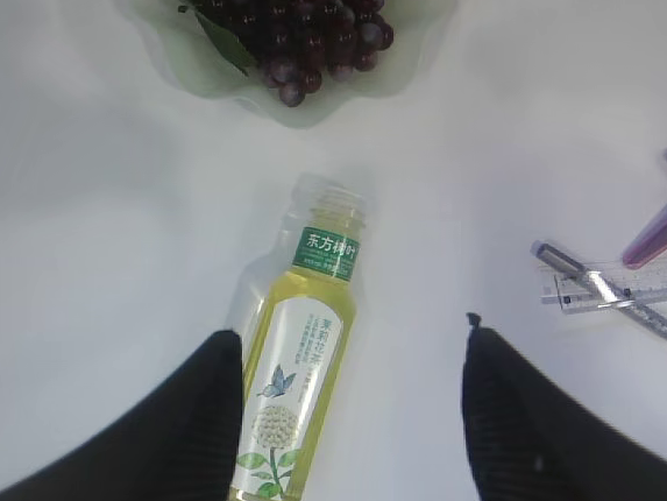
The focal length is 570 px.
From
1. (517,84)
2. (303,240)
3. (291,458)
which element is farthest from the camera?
(517,84)

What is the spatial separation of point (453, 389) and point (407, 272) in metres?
0.090

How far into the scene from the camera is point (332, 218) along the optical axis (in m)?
0.373

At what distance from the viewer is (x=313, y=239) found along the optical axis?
37.3 cm

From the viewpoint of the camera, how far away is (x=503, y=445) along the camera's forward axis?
97 mm

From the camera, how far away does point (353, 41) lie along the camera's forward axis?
0.368 meters

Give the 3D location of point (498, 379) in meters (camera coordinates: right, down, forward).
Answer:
(0.028, 0.022, 0.097)

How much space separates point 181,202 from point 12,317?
13.6 centimetres

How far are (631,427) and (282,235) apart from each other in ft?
0.961

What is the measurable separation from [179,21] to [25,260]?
0.196m

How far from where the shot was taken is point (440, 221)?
16.80 inches

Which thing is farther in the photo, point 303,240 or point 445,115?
point 445,115

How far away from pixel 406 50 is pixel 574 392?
27.6 centimetres

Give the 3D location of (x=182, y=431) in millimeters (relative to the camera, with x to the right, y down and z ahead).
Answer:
(-21, 25, 82)

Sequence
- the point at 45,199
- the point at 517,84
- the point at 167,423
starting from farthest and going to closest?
the point at 517,84 > the point at 45,199 > the point at 167,423

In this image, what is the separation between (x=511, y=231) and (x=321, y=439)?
0.206 metres

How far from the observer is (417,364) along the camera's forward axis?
0.419 m

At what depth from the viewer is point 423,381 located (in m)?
0.419

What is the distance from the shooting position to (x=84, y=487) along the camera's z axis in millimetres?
68

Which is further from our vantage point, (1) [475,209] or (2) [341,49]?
(1) [475,209]

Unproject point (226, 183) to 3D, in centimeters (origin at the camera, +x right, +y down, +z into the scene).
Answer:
(-7.8, -4.9, 41.6)

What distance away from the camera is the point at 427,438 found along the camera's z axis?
41.7 cm
